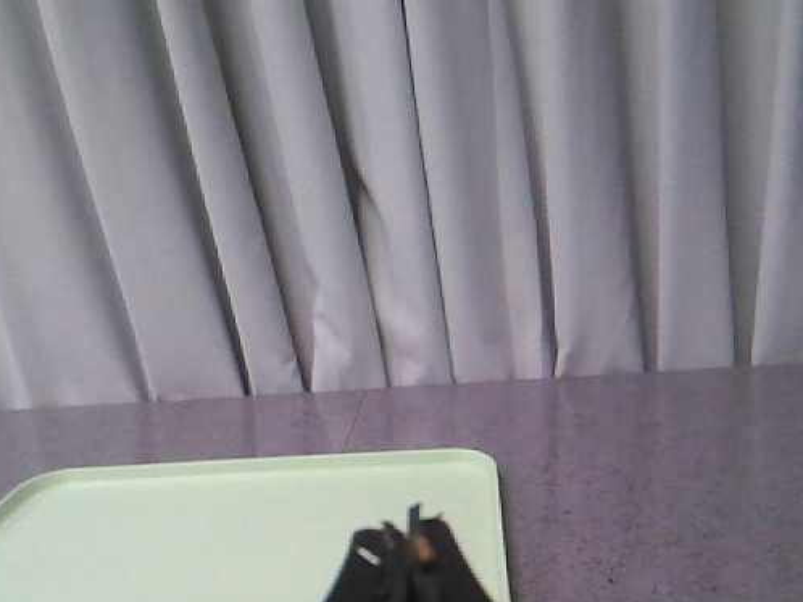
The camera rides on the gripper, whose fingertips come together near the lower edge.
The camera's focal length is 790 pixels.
**Question:** Distance of the light-green tray at column 129, row 581 from the gripper fingertips? Answer in cm. Digits only.
**Answer:** 43.2

